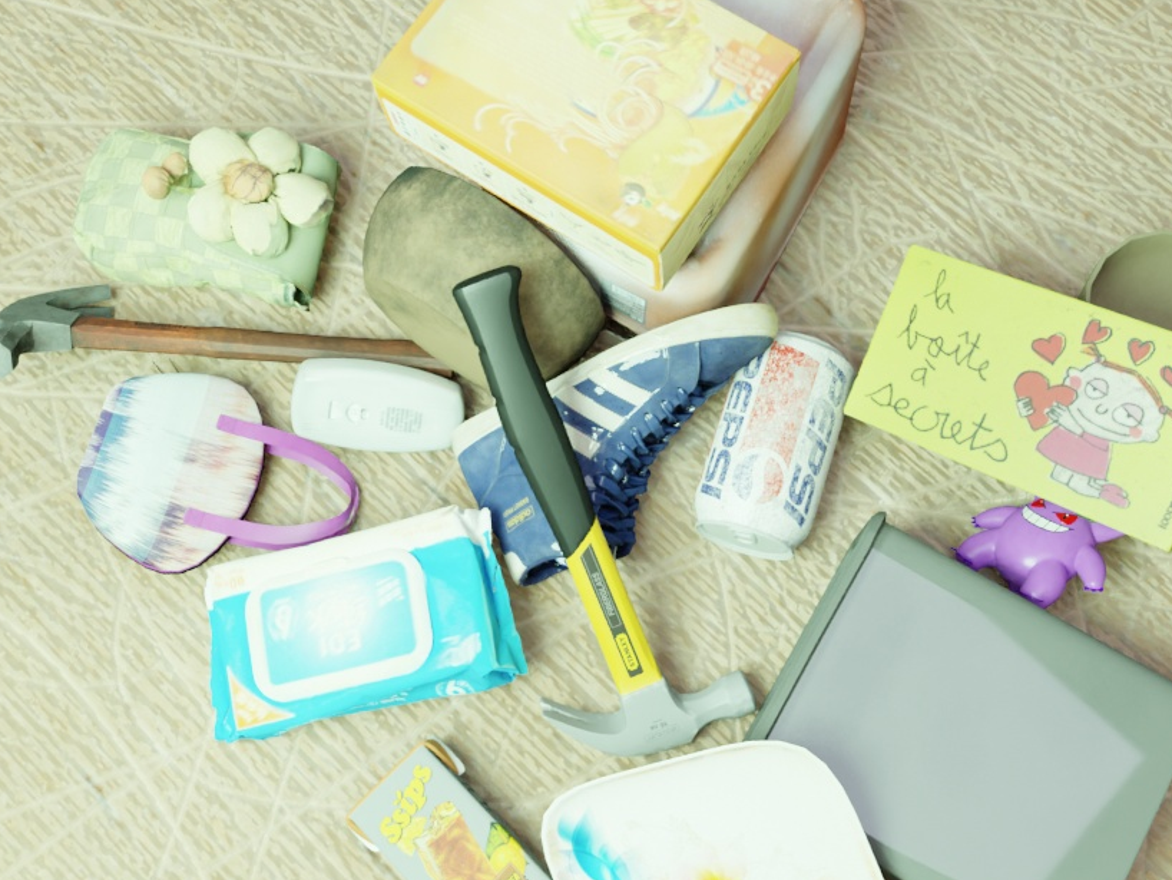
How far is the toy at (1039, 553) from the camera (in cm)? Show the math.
Endpoints: (972, 522), (1105, 578)
Real span ≈ 9.3 cm
Span in pixels = sqrt((1105 - 972)^2 + (578 - 522)^2) = 144 px
Focal length ≈ 1310 px
Depth = focal length * real span / span in pixels = 1310 * 9.3 / 144 = 84.6 cm
